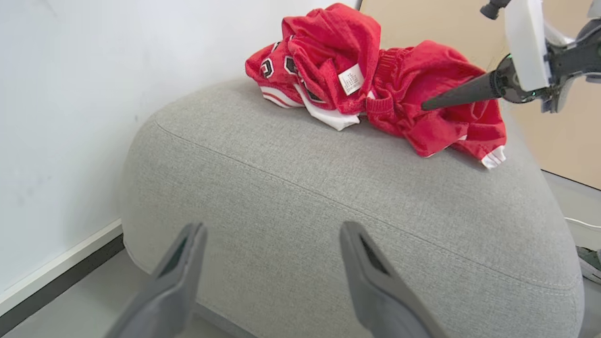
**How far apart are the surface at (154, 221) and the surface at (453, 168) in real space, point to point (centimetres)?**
36.9 cm

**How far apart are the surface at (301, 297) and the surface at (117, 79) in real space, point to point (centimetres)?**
41.8 cm

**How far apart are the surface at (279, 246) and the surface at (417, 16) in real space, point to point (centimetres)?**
145.8 cm

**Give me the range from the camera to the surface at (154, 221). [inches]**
15.9 in

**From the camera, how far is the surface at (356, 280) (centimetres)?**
8.8 cm

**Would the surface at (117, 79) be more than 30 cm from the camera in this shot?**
yes

